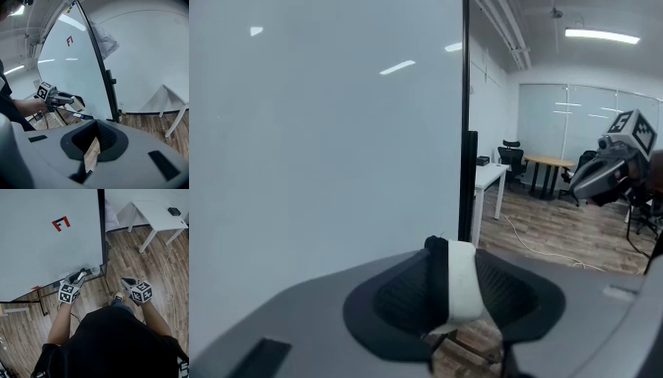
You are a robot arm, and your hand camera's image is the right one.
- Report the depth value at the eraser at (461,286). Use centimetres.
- 9.1 centimetres.
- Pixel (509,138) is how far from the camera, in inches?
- 120.1 inches.
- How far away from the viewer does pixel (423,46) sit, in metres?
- 0.133 metres.
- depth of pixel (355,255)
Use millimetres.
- 141 millimetres.
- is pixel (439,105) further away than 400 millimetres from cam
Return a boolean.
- False
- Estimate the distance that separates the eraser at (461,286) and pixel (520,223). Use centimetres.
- 214.3 centimetres.
